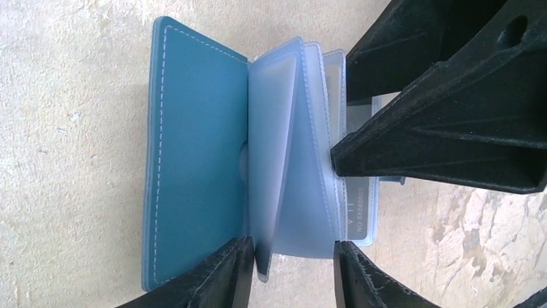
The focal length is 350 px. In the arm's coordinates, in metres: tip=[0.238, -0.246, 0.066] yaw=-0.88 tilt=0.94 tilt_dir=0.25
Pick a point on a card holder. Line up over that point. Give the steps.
Card holder: pixel (247, 119)
Going straight down, the gripper lands at: (285, 243)
Offset right in the picture ≈ -0.013 m
Offset up in the picture ≈ 0.055 m
Picture right, in the arm's axes = (cos(yaw), sin(yaw)) = (cos(-0.88), sin(-0.88)) = (0.637, -0.771)
Picture up, in the arm's axes = (-sin(yaw), cos(yaw)) = (0.771, 0.637)
Move = offset right · picture right + offset up · picture up = -0.013 · (0.637, -0.771) + 0.055 · (0.771, 0.637) = (0.034, 0.045) m
New position = tip + move = (0.238, -0.246) + (0.034, 0.045) = (0.272, -0.201) m
Distance to move = √(0.034² + 0.045²) = 0.056 m
Lined up before moving (within 0.02 m)? 0.056 ≥ 0.02, so no
